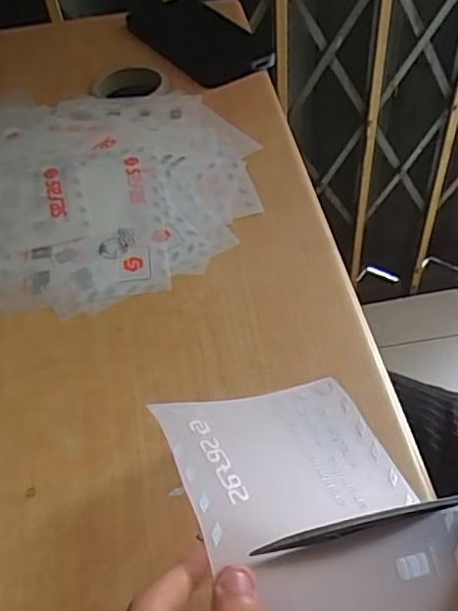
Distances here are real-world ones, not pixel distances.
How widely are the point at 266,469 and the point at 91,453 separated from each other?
9.6cm

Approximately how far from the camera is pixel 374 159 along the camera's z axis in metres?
1.175

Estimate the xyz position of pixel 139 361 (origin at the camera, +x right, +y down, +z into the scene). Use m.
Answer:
(-0.051, 0.034, 0.339)

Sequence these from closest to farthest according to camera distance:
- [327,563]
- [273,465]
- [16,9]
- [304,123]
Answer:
[327,563] < [273,465] < [16,9] < [304,123]

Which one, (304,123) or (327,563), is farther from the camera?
(304,123)

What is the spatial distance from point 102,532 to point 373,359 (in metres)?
0.173

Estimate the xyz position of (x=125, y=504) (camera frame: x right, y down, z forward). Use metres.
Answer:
(-0.050, 0.098, 0.276)

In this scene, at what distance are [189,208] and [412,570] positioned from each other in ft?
0.938

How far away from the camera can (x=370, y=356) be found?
0.332m

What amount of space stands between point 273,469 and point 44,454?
4.82 inches

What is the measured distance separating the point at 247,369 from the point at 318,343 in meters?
0.045

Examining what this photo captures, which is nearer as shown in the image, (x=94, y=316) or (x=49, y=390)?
(x=49, y=390)

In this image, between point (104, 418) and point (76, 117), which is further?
point (76, 117)

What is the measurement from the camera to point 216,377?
12.97 inches

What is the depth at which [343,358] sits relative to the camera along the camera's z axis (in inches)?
13.04

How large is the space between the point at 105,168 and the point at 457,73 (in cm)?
84.7

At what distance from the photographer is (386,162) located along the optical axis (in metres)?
1.182

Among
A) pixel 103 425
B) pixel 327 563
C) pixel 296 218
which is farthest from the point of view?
pixel 296 218

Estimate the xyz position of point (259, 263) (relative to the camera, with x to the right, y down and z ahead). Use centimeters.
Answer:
(2.0, -2.4, 38.9)

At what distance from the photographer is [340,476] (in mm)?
270

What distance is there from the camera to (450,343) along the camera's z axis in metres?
1.300

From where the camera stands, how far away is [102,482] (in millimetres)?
287

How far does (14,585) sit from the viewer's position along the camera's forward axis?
0.253m
